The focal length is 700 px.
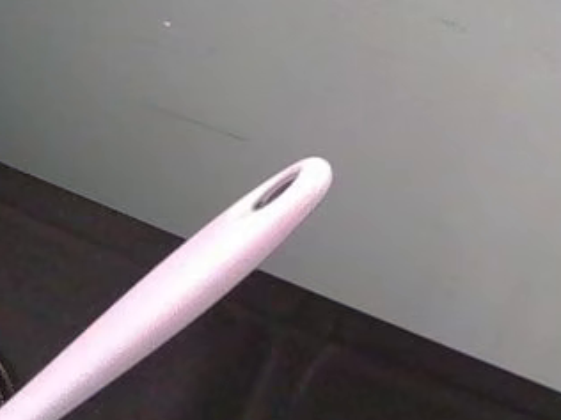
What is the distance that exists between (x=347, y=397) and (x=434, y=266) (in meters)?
0.398

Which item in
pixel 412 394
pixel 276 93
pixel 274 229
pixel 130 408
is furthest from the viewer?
pixel 276 93

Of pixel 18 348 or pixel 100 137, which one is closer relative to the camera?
pixel 18 348

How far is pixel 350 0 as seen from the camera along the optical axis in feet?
2.121

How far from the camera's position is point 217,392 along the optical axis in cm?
32.9

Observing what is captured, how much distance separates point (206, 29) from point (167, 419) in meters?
0.480

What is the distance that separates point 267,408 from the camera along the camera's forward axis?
1.073 feet

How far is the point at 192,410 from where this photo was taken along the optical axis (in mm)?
317

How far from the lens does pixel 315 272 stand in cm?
77.1

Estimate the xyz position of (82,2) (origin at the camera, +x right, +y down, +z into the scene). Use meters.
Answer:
(-0.204, -0.216, 0.741)

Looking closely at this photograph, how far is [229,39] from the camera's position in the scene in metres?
0.701

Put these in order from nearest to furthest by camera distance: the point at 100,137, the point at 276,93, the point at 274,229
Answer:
1. the point at 274,229
2. the point at 276,93
3. the point at 100,137

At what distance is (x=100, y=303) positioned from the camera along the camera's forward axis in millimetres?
360

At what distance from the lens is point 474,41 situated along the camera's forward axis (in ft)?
2.042

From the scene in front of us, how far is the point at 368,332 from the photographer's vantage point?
0.391 metres

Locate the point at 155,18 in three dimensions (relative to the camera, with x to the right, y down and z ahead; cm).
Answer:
(-12.6, -19.4, 72.0)

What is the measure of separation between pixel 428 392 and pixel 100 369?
10.16 inches

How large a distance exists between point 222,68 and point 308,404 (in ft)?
1.490

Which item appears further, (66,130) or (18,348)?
(66,130)

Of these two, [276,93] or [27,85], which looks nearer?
[276,93]

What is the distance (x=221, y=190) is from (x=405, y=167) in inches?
8.13

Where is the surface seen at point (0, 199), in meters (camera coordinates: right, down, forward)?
(-0.162, -0.006, 0.416)

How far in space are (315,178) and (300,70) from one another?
22.61 inches
